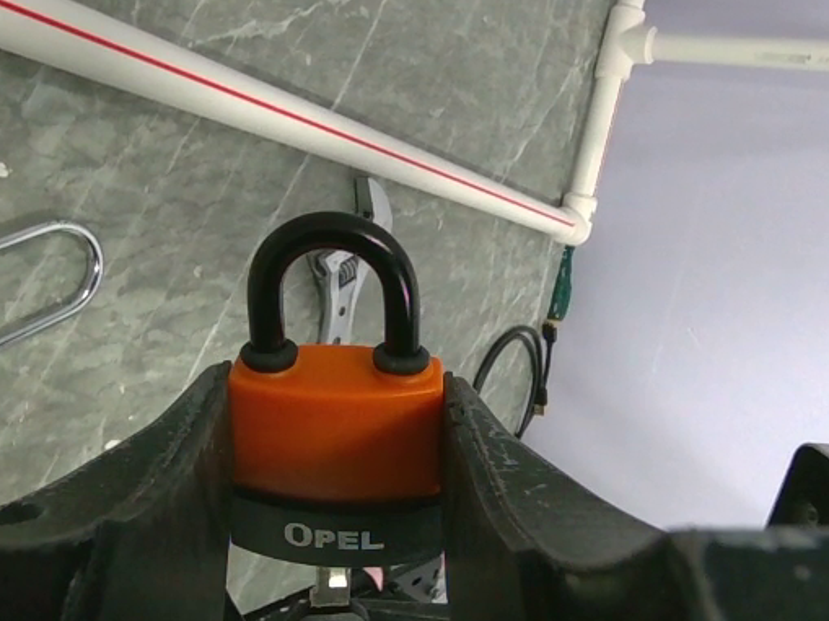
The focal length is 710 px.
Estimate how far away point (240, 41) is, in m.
0.345
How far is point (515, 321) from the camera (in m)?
0.691
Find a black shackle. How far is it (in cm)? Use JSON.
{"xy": [318, 230], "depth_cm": 12.3}
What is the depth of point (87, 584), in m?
0.066
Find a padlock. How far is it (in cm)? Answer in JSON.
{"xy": [333, 405], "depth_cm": 13.0}
